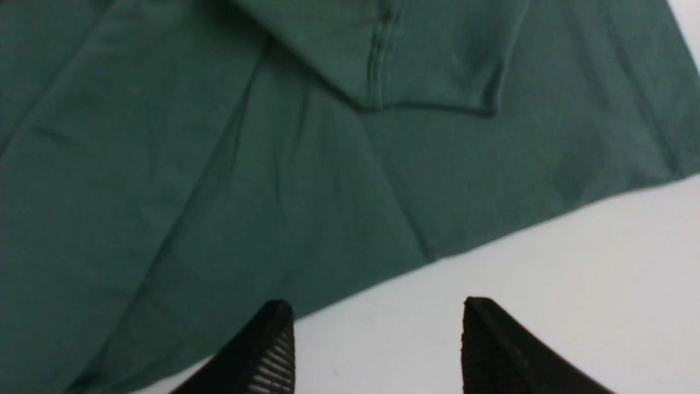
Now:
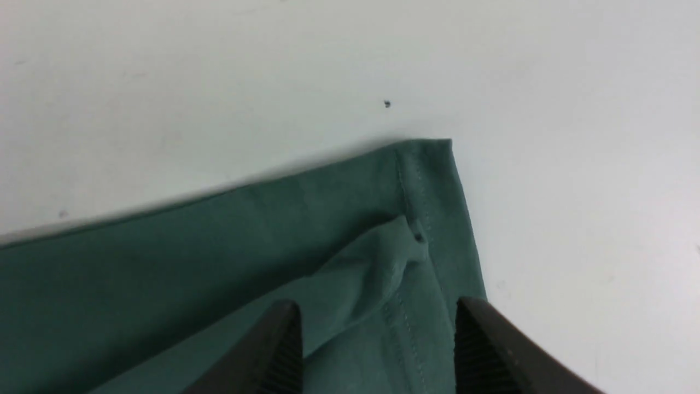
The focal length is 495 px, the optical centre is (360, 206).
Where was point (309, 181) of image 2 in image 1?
out of view
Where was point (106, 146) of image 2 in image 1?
out of view
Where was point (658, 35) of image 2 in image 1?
out of view
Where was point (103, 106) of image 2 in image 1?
out of view
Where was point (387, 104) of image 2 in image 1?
out of view
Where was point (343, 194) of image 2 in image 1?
out of view
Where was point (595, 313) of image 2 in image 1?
out of view
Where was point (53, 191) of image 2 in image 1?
out of view
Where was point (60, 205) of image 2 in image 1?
out of view
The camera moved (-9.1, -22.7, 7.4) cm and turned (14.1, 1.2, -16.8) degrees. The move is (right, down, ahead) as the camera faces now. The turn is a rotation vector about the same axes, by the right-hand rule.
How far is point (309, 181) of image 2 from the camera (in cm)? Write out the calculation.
Match in image 1: out of view, so can't triangulate
Depth by eye: about 18.8 cm
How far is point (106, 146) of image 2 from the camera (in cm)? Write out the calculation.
Match in image 1: out of view, so can't triangulate
Depth by eye: about 19.9 cm
